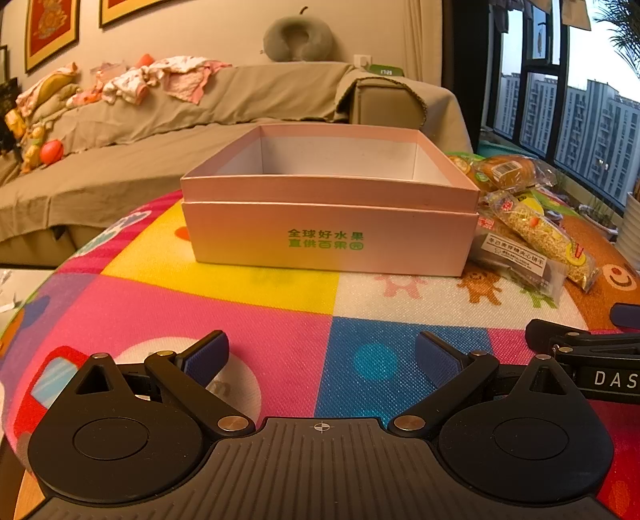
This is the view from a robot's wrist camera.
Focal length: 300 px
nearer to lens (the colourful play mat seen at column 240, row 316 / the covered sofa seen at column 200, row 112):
The colourful play mat.
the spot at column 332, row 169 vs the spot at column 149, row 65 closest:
The spot at column 332, row 169.
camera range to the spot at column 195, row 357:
0.104 meters.
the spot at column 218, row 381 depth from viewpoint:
0.135 meters.
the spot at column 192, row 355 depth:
0.104 meters.
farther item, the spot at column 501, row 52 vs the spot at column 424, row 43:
The spot at column 501, row 52.
